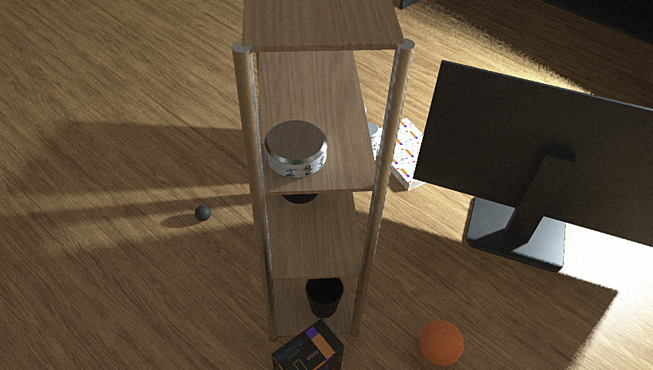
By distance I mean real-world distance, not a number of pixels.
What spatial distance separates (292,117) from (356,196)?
20.60 inches

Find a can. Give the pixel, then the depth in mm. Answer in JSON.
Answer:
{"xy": [295, 149], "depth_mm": 668}

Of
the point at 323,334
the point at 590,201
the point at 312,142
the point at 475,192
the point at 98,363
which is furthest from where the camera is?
the point at 475,192

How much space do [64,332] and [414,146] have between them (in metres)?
0.921

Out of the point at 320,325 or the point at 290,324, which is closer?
the point at 320,325

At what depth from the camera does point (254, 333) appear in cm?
101.0

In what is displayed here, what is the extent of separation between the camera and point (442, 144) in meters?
1.078

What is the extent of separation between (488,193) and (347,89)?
0.494 meters

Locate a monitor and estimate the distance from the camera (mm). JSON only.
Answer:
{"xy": [537, 162], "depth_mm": 1024}

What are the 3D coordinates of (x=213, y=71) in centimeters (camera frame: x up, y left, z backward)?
(35.3, 35.1, -156.3)

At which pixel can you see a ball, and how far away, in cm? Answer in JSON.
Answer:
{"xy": [202, 213], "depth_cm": 116.0}

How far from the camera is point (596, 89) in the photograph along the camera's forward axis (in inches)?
61.72

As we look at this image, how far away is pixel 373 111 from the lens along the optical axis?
1465 mm

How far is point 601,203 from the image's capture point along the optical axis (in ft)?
3.416

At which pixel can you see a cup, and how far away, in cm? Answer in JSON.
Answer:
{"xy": [324, 295], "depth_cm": 105.8}

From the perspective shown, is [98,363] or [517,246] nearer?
[98,363]

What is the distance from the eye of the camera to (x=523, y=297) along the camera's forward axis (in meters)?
1.083

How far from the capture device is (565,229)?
3.927 feet

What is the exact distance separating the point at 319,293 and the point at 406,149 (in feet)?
1.579

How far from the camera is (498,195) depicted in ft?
3.697

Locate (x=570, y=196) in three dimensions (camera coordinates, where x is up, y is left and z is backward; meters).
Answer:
(-0.025, -0.514, -1.059)
